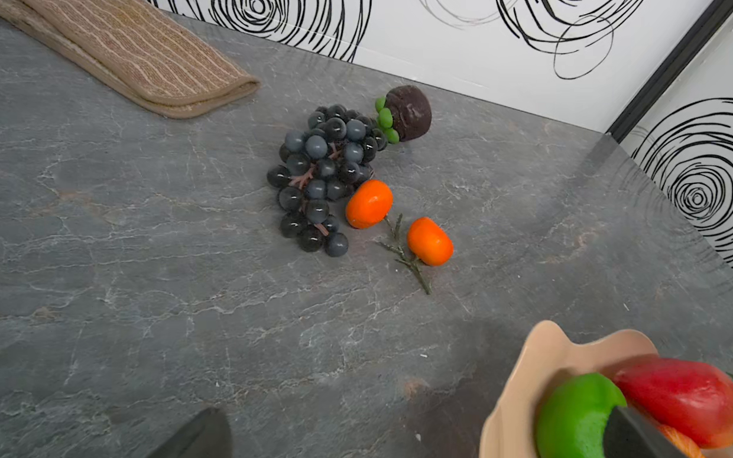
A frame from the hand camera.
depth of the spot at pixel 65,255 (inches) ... 10.5
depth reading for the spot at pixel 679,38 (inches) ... 26.9
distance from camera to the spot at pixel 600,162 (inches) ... 26.2
